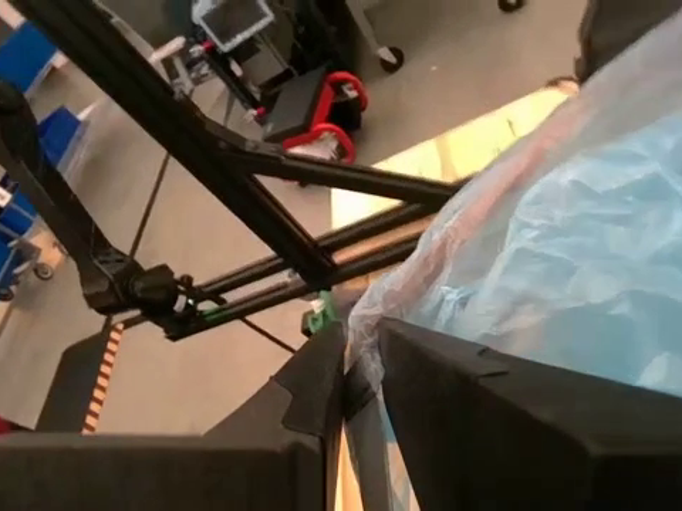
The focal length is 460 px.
Query: What's the z-distance of the surface at (222, 64) from the camera, in feet? Just the number.
Result: 7.7
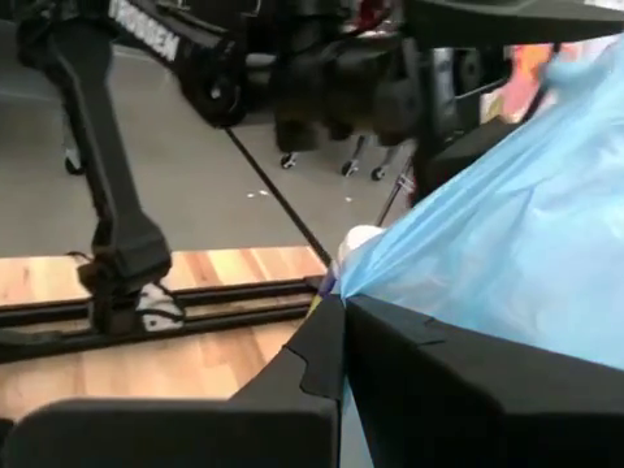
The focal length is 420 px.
Query: What's the z-distance of the surface at (40, 315) from the camera, in feet? Just the number.
Result: 1.7
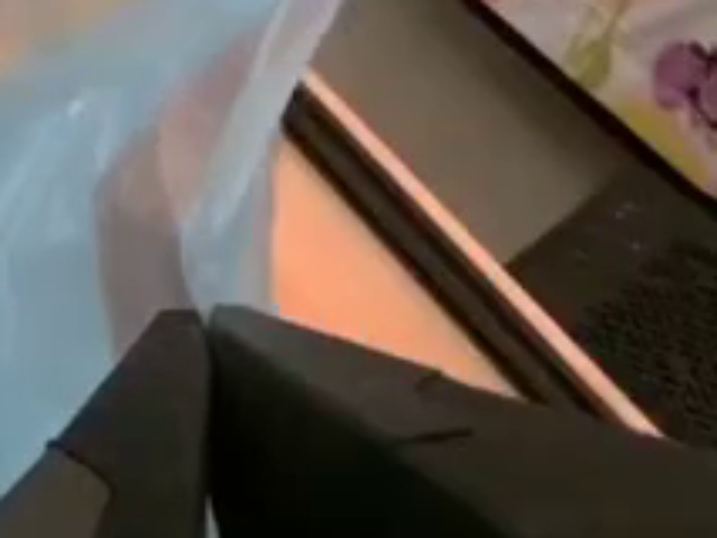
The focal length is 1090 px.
Query: What's the z-distance of the surface at (435, 206) from the camera, in feet? Just the number.
Result: 1.9
